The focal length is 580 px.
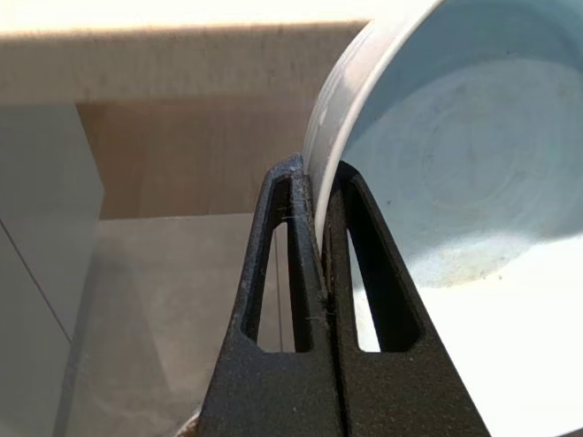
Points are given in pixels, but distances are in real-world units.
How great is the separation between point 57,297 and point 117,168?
504 mm

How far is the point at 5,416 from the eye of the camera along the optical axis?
2.220 feet

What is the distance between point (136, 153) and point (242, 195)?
0.915ft

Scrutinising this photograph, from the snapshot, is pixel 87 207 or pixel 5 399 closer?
pixel 5 399

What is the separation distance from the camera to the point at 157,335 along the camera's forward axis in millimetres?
1037

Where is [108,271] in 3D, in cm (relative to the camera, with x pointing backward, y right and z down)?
(-112.0, -36.3, 10.3)

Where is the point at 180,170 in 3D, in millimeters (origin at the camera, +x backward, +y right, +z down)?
(-1295, -254, -109)

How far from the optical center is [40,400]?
777mm

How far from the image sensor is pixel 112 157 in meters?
1.310

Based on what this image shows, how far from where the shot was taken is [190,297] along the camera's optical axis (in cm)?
109.1

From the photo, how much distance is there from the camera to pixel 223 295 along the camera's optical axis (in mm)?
1099

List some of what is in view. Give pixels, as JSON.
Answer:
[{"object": "dish", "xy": [581, 144]}]

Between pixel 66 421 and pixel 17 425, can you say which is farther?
pixel 66 421

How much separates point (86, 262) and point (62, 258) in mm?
109

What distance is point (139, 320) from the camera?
1.056 metres

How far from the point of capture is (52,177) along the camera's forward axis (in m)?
0.840

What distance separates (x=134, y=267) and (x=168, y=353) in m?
0.201

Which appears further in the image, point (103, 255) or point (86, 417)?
point (103, 255)
